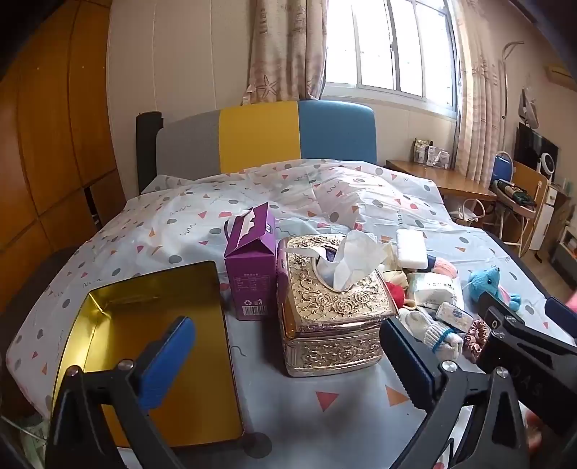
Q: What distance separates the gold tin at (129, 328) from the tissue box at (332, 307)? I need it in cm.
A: 33.4 cm
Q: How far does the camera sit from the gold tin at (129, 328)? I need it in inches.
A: 11.5 in
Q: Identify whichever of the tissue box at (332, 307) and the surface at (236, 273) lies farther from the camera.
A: The surface at (236, 273)
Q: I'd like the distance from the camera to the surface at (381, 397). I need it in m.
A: 0.204 m
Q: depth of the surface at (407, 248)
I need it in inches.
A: 14.6 in
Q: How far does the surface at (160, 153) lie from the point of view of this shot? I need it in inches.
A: 37.4 in
